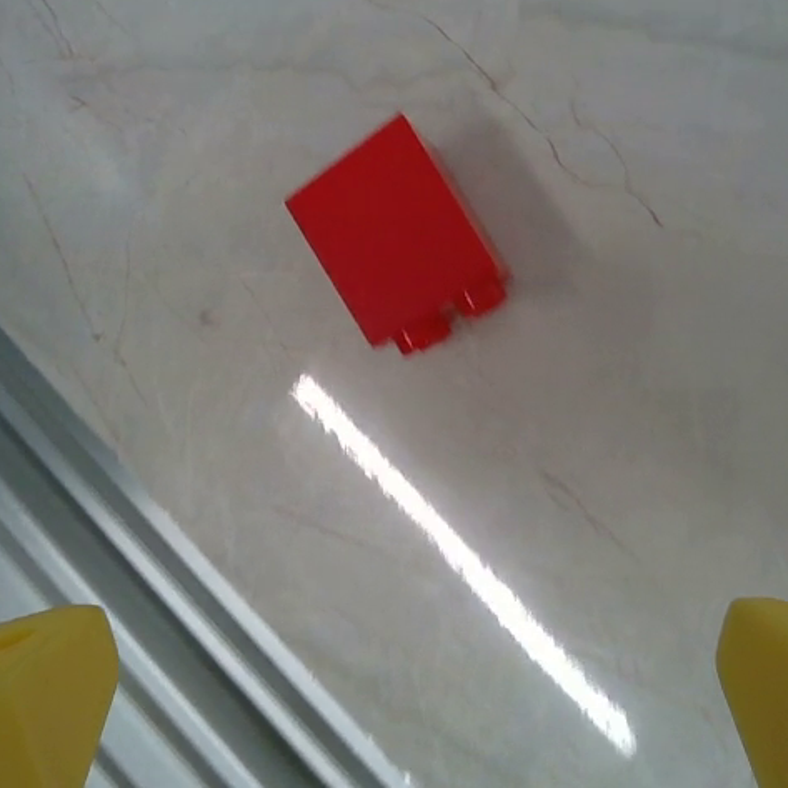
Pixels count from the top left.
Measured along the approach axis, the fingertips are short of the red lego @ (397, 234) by 69 millimeters.
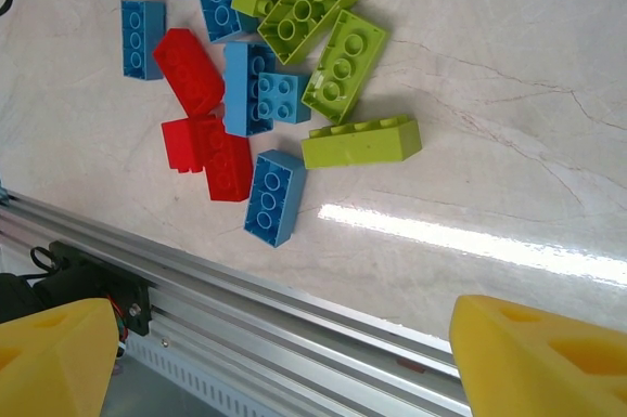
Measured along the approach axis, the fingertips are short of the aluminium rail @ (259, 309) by 210 millimeters.
